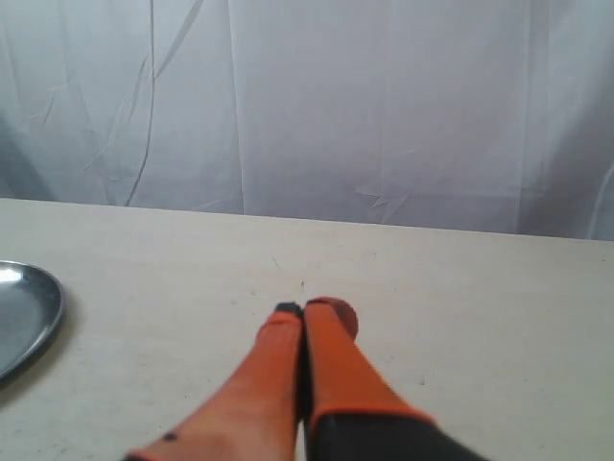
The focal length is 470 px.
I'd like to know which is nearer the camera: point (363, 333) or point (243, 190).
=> point (363, 333)
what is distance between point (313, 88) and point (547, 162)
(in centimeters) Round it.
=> 39
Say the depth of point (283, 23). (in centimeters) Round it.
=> 74
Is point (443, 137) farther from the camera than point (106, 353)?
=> Yes.
